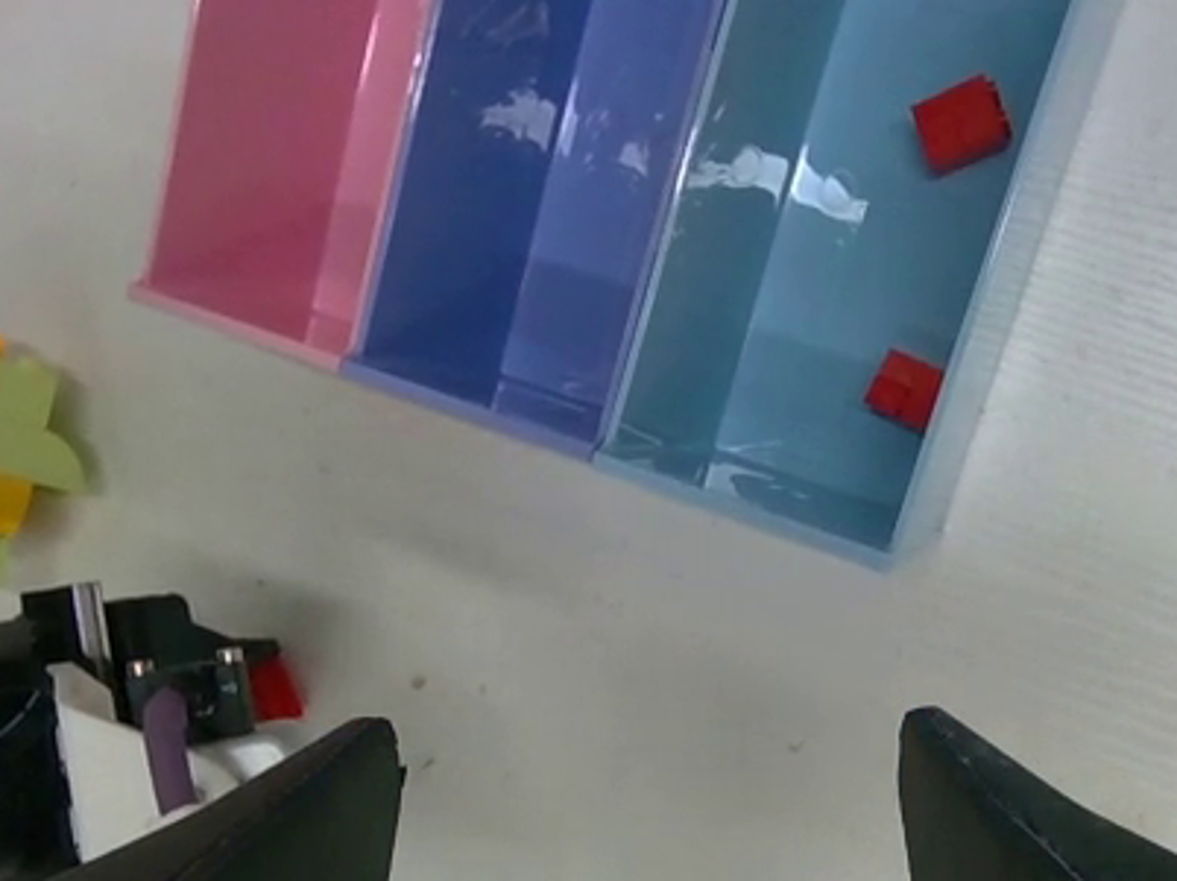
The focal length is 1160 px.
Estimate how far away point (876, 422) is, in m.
0.315
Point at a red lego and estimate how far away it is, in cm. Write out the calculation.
Location: (964, 127)
Edge pixels: (922, 140), (1001, 109)
Apparent size = √((1001 - 922)² + (140 - 109)²) = 85 px
Physical size ≈ 2.0 cm
Distance = focal length × physical size / apparent size = 1160 × 2.0 / 85 = 27.3 cm
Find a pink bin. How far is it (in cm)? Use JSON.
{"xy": [314, 7], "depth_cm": 33.7}
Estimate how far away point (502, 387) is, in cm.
33.6
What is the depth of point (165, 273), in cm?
32.0
